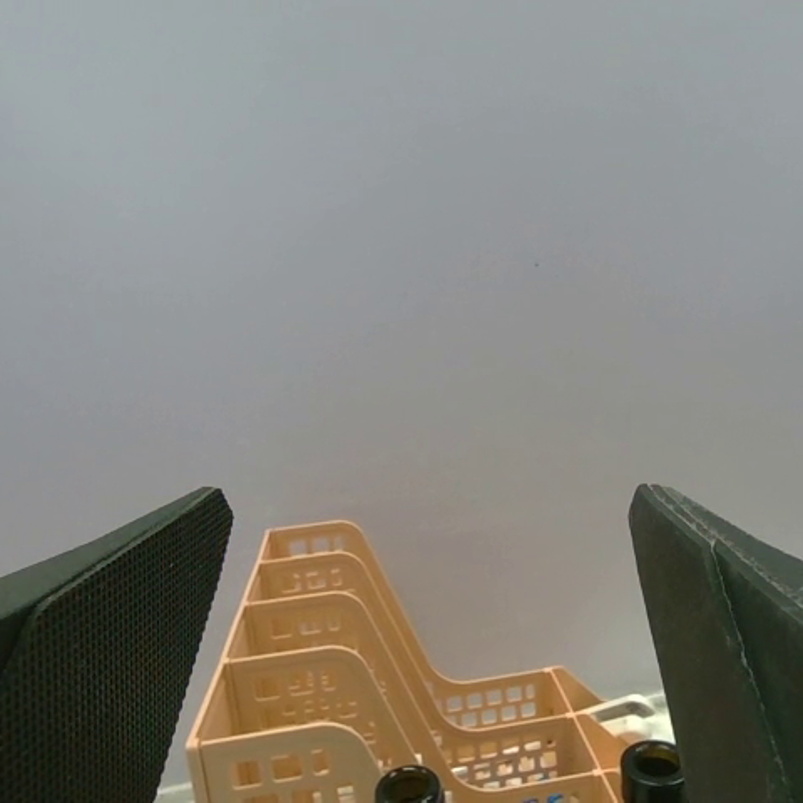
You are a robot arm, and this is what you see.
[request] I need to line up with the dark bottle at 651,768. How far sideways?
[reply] 8.3 centimeters right
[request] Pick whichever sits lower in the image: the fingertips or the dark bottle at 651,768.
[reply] the dark bottle at 651,768
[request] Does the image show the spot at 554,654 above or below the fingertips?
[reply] below
